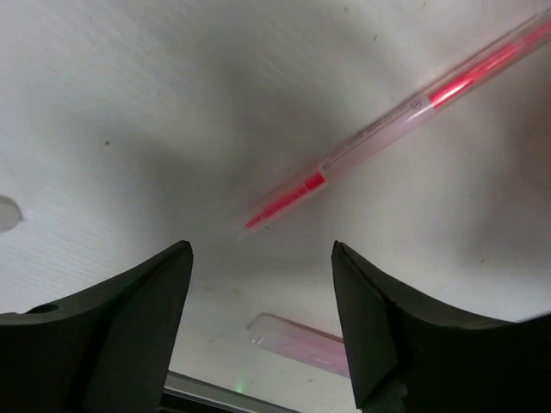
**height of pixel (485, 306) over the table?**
0.0 centimeters

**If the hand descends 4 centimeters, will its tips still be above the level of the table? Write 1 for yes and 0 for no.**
0

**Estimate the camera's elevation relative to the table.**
12.6 centimeters

